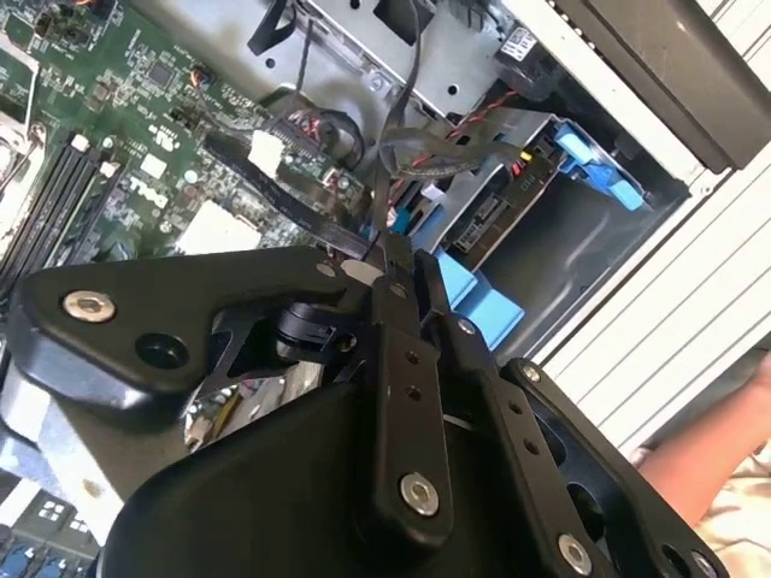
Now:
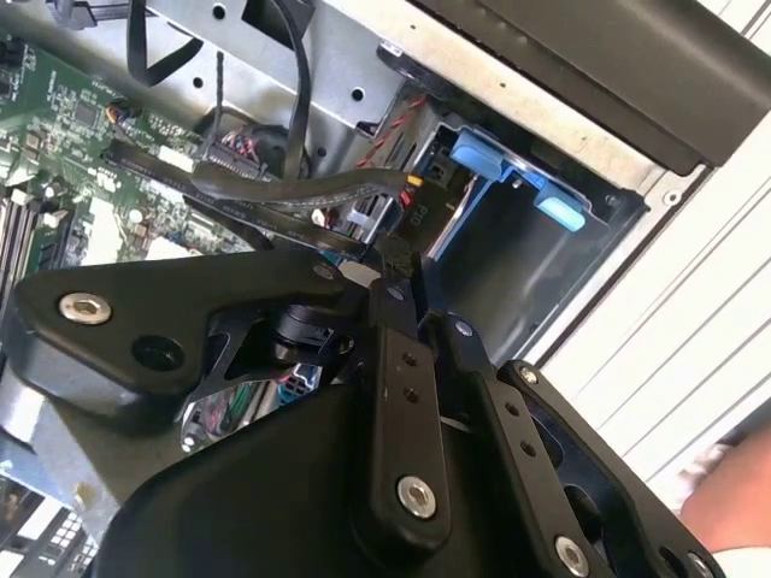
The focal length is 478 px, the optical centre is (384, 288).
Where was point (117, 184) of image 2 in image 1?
[175, 145]
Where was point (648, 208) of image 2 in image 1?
[690, 196]
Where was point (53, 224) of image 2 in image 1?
[109, 174]
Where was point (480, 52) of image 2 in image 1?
[601, 62]
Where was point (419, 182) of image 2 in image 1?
[530, 157]
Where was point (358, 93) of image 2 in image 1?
[453, 88]
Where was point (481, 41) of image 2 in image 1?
[602, 53]
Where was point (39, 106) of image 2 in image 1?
[115, 60]
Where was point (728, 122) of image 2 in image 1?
[750, 139]
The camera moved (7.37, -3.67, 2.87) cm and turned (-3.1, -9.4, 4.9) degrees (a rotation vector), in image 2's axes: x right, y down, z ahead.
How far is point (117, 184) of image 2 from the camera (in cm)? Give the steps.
In image 1: (175, 145)
Lens distortion: small
With the camera's turn undone = (175, 145) rotated by (3.1, 9.4, -4.9) degrees = (248, 140)
Parallax in x = 248 - 117 = 131 px
Pixels from centre = 248 - 384 = -136 px
Depth = (focal length * move right - pixels from centre * move ahead) / parallax = (478 * 7.37 - (-136) * 2.87) / 131 = (3522.86 - (-390.32)) / 131 = 3913.18 / 131 = 29.9 cm
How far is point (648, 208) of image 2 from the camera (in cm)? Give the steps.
In image 1: (690, 196)
Lens distortion: small
With the camera's turn undone = (690, 196) rotated by (3.1, 9.4, -4.9) degrees = (808, 121)
Parallax in x = 808 - 648 = 160 px
Pixels from centre = 808 - 384 = 424 px
Depth = (focal length * move right - pixels from centre * move ahead) / parallax = (478 * 7.37 - 424 * 2.87) / 160 = (3522.86 - 1216.88) / 160 = 2305.98 / 160 = 14.4 cm
